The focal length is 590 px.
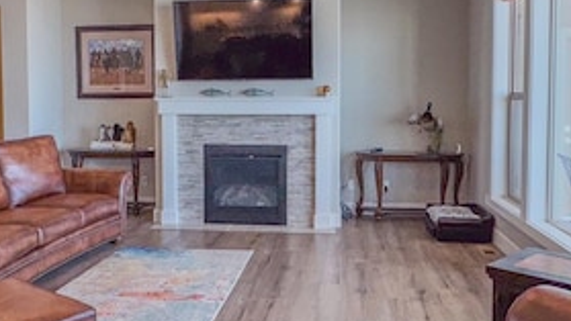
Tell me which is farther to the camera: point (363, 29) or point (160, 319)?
point (363, 29)

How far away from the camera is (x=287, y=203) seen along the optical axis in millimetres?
5566

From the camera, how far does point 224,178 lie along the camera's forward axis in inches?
221

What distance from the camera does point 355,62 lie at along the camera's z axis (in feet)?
20.4

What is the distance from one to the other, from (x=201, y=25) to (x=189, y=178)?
1.46m

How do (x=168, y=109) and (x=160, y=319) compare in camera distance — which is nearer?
(x=160, y=319)

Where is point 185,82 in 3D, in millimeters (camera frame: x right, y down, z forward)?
(-974, -759, 5662)

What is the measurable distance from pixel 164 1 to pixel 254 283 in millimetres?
3003

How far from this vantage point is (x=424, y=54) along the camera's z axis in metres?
6.12

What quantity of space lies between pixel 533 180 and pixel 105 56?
4.52 meters

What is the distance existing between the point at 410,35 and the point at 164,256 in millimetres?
3409

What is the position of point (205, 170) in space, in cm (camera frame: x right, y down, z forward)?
(-76, 9, 562)

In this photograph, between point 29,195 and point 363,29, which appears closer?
point 29,195

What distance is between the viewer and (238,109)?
547 centimetres

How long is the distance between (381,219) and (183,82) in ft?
7.76

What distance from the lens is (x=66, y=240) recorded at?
3.96 meters

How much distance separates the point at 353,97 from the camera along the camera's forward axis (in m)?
6.25

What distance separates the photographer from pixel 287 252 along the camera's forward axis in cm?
469

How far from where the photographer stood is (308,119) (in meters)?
5.47

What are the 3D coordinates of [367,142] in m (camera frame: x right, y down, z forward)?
(0.86, -0.21, 6.28)

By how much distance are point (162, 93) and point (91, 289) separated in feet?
8.12

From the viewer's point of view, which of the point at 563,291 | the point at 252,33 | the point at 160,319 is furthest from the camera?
the point at 252,33

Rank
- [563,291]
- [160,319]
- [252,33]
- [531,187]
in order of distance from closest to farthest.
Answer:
[563,291]
[160,319]
[531,187]
[252,33]
